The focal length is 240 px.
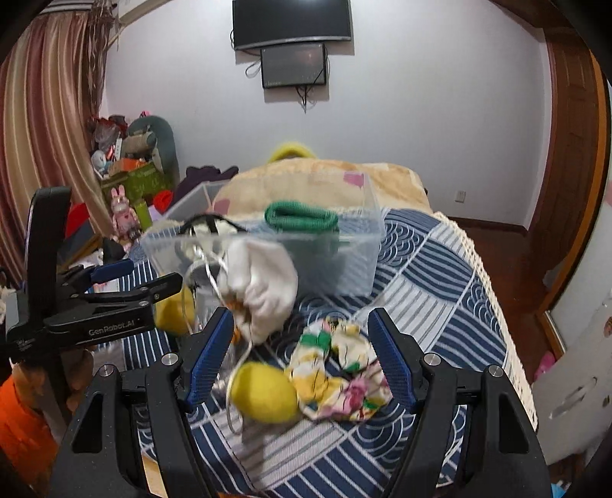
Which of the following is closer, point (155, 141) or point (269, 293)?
point (269, 293)

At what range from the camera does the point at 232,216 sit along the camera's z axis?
1.236ft

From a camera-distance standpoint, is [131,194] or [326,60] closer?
[326,60]

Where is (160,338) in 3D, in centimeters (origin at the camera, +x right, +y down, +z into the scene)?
(-14.9, 9.0, 21.0)

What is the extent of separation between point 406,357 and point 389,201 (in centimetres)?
66.8

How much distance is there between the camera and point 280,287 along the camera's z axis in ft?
0.579

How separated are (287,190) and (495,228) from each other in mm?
2118

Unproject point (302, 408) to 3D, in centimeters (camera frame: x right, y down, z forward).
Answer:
(0.2, 10.0, 13.0)

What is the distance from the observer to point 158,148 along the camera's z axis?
137.0cm

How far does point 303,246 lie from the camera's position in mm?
195

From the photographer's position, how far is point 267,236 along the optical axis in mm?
195

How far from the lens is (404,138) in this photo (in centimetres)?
131.9

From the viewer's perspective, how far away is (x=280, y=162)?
2.780ft

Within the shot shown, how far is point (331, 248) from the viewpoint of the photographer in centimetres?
19.2

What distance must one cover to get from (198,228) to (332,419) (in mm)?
266

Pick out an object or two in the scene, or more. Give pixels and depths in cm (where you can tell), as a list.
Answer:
- clear plastic box [344,264]
- yellow soft ball [264,395]: 11.8 cm
- floral cloth [340,372]: 15.9 cm
- white pouch [264,280]: 17.2 cm

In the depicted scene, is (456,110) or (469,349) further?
(456,110)

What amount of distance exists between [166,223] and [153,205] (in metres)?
1.063
